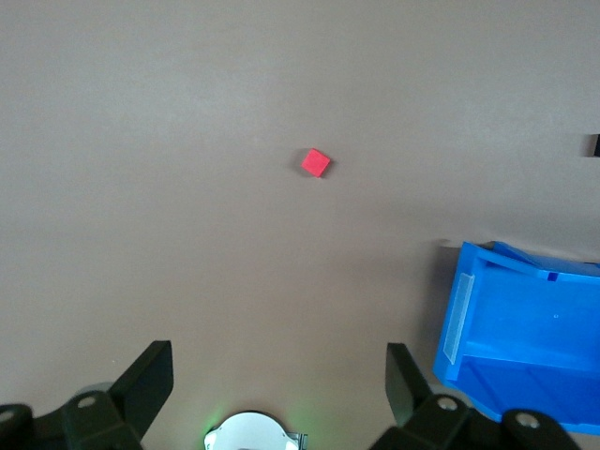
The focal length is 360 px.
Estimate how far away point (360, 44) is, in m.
0.55
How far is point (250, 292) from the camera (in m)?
0.64
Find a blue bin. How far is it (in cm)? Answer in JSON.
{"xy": [525, 338], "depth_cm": 64.5}
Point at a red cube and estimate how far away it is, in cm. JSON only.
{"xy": [316, 162], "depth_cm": 56.4}
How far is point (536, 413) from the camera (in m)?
0.10
